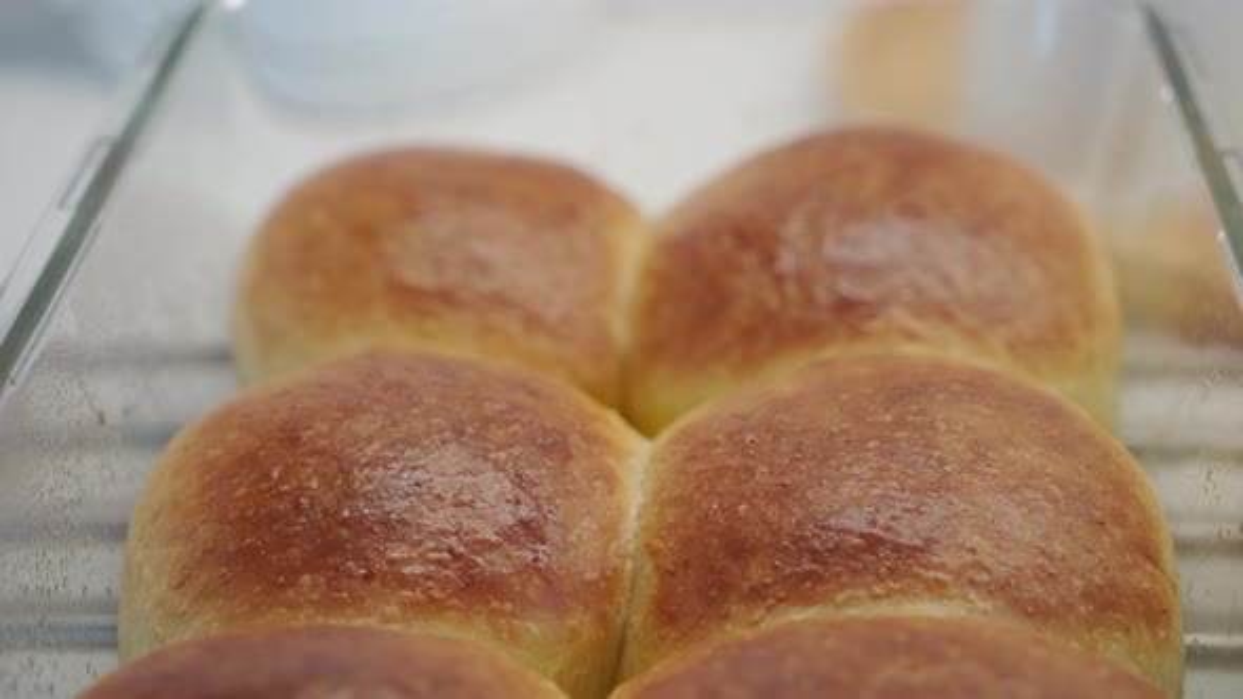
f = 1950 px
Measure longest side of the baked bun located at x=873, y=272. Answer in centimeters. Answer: about 7.3 cm
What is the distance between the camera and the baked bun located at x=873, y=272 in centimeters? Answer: about 30.1 cm
